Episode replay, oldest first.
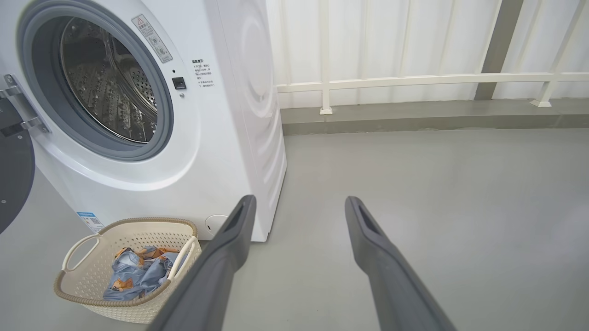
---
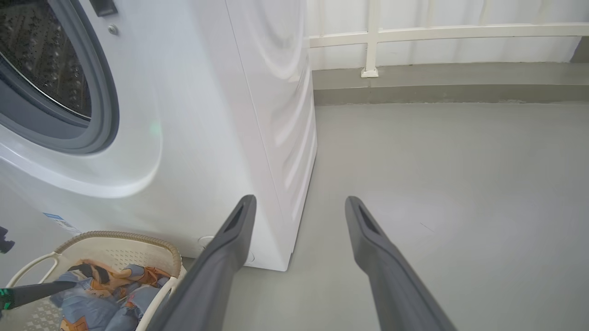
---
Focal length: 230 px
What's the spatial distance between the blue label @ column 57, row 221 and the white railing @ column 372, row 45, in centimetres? 97.6 centimetres
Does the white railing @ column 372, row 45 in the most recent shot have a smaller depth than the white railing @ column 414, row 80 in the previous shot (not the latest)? yep
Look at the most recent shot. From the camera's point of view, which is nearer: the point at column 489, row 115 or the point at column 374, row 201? the point at column 374, row 201
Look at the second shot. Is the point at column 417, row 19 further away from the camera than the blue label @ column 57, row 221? yep
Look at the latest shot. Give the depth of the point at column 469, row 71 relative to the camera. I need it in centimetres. 77.8 centimetres
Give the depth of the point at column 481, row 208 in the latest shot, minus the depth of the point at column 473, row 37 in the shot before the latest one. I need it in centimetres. -46.9 centimetres
